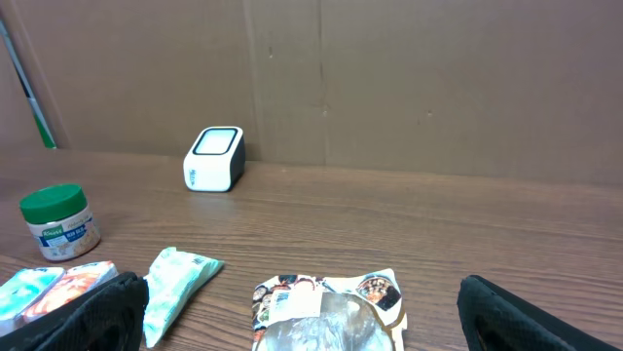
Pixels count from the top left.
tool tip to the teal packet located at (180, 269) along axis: 20.0 cm.
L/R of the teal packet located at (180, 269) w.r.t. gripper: Left.
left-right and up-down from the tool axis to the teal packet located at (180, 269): Left: 14.3 cm, then down: 16.9 cm.
